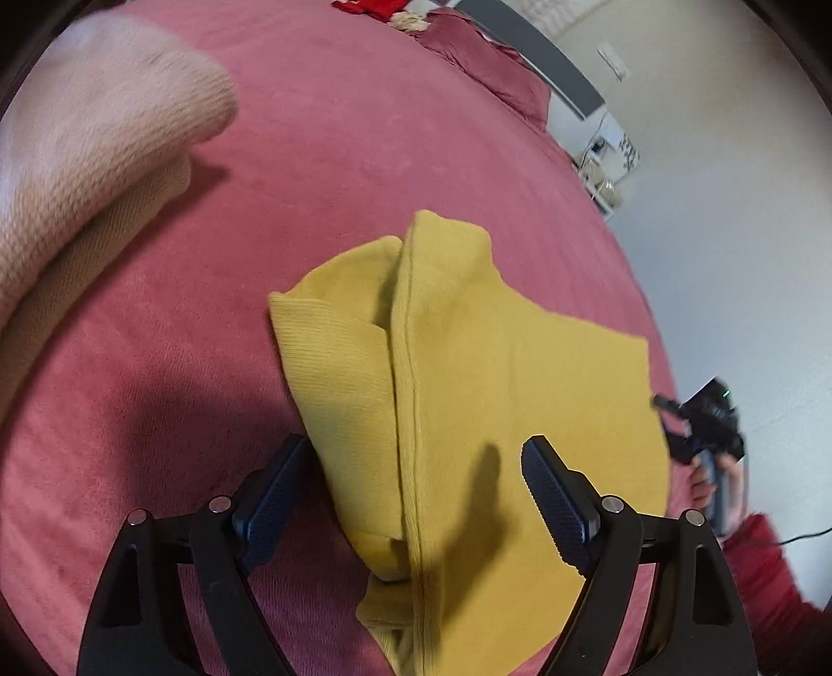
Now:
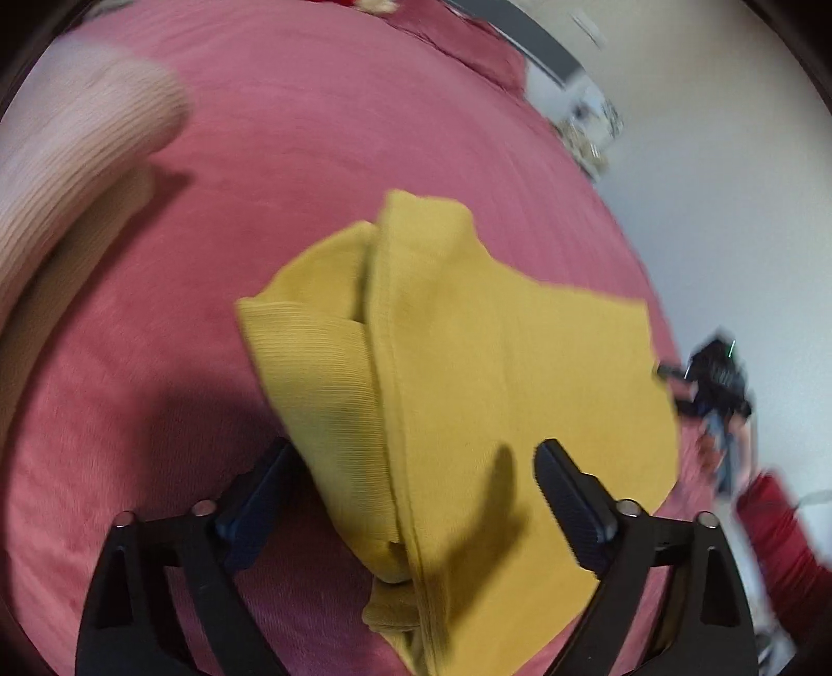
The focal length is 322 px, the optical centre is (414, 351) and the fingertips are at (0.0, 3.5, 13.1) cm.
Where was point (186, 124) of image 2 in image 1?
[234, 119]
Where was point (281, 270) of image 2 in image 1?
[309, 271]
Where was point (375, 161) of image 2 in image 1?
[399, 178]
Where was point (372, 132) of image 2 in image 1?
[397, 149]
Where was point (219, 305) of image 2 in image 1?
[247, 297]
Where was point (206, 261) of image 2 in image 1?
[237, 255]
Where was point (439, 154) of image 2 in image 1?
[460, 177]
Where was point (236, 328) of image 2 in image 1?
[264, 320]
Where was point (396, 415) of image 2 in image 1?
[410, 417]
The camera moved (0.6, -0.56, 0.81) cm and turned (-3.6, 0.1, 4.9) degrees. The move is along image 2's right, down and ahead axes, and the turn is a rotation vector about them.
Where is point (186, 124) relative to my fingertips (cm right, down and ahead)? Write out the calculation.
Same point in image 1: (234, 119)
Lens distortion: too large to triangulate
Depth ≈ 13.3 cm
Right of the camera ≈ -15.3 cm
Down from the camera ≈ -15.3 cm
From the fingertips = (right, down, depth) − fingertips = (-15.3, -15.3, 13.3) − (0.0, 3.5, 13.1) = (-15.3, -18.8, 0.2) cm
Would the fingertips close on that exact spot? no
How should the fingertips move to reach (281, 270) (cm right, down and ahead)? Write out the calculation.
Same point in image 1: (309, 271)
Lens distortion: too large to triangulate
Depth ≈ 12.6 cm
Right of the camera ≈ -5.7 cm
Down from the camera ≈ -3.5 cm
From the fingertips = (right, down, depth) − fingertips = (-5.7, -3.5, 12.6) − (0.0, 3.5, 13.1) = (-5.7, -7.0, -0.5) cm
Would the fingertips close on that exact spot? no
